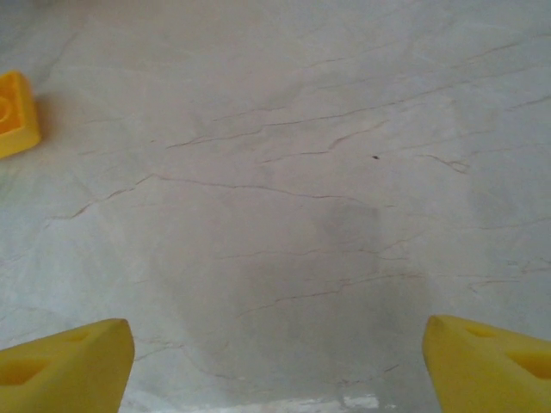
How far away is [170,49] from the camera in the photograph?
17.5cm

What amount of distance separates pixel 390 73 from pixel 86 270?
7.07 inches

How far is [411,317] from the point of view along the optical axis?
0.469 ft

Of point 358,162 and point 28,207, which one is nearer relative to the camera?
point 358,162

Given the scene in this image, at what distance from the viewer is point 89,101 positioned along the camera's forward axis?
0.601ft

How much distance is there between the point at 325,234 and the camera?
6.00 inches

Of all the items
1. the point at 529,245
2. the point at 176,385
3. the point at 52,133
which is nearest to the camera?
the point at 529,245

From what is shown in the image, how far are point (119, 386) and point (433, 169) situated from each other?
0.454 feet

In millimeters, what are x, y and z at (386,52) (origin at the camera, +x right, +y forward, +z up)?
(52, 152, 70)

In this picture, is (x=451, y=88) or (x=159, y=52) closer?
(x=451, y=88)

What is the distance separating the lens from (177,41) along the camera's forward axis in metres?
0.17

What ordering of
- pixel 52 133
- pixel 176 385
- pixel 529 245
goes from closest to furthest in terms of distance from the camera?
pixel 529 245
pixel 176 385
pixel 52 133

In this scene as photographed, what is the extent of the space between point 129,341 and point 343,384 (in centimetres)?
9.7

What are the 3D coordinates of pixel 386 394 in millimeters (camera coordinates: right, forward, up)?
(49, 143, -80)

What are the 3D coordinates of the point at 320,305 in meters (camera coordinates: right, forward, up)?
(0.022, 0.151, -0.044)

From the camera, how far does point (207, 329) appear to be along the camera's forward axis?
0.16 meters

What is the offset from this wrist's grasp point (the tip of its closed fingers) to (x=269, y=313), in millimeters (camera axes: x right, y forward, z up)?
(-2, 63, -14)

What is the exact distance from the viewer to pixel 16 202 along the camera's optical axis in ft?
0.62

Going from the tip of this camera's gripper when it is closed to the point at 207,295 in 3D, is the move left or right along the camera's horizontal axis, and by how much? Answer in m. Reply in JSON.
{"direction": "left", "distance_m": 0.032}

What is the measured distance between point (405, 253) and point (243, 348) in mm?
85

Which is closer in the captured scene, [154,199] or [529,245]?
[529,245]

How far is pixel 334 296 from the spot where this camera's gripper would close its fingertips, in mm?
63

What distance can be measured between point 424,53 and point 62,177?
0.632 ft

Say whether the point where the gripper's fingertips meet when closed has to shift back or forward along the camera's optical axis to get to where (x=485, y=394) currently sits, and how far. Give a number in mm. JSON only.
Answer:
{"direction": "back", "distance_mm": 25}

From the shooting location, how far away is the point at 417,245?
0.473 feet

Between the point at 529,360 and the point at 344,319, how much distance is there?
0.273 feet

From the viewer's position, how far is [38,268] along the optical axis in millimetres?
184
